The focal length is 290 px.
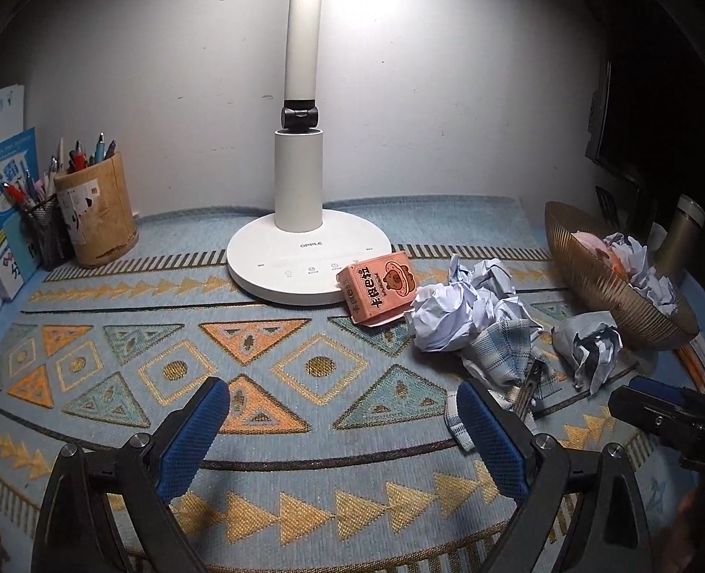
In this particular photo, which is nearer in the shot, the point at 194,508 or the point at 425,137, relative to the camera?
the point at 194,508

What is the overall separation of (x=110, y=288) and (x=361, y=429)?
0.900ft

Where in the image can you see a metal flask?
[679,238]

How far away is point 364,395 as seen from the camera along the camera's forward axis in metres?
0.166

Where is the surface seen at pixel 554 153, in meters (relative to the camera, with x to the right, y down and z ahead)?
(0.325, -0.215, 0.342)

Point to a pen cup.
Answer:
[94,210]

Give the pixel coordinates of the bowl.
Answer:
[615,290]

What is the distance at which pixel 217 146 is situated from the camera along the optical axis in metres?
0.287

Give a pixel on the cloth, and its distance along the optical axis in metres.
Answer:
[504, 355], 0.152 metres

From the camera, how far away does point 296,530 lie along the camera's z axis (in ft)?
0.322

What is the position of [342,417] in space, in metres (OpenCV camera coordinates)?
(-0.005, 0.075, 0.153)

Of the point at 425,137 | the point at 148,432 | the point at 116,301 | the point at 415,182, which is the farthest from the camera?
the point at 415,182

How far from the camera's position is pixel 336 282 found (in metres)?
0.225

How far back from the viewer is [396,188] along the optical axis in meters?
0.357

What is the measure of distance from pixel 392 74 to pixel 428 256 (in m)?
0.218

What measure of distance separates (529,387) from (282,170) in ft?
0.861

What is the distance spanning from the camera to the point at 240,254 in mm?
246

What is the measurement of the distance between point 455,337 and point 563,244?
0.576 feet

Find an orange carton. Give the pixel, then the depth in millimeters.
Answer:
(379, 285), 208 millimeters

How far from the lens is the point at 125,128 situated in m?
0.237

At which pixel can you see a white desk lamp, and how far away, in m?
(296, 247), 0.261 m

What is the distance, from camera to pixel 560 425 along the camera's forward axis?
0.145 m

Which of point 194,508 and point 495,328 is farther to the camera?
point 495,328
